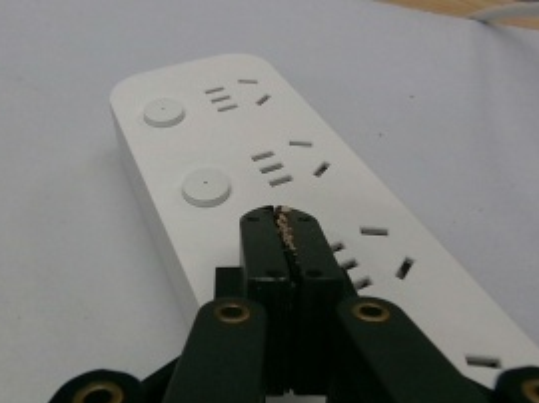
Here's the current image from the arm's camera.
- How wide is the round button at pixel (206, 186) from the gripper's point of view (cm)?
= 1.4
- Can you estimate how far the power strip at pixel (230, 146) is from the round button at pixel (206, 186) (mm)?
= 21
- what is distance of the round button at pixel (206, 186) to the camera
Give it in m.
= 0.129
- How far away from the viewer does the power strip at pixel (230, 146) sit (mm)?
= 142
